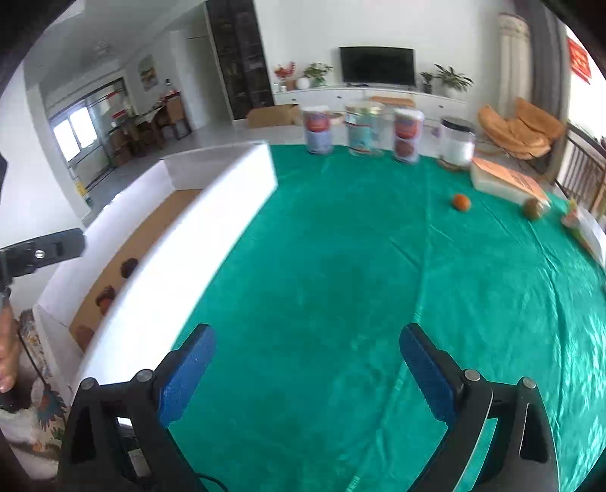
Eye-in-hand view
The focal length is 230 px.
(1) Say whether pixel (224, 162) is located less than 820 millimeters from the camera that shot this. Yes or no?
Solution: Yes.
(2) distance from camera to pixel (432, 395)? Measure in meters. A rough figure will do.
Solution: Approx. 0.07 meters.
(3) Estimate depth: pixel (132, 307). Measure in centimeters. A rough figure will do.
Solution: Approx. 18 centimeters.
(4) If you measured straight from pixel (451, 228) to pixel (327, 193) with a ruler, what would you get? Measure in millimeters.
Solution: Approx. 215 millimeters.
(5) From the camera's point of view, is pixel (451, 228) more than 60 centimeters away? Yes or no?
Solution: No.
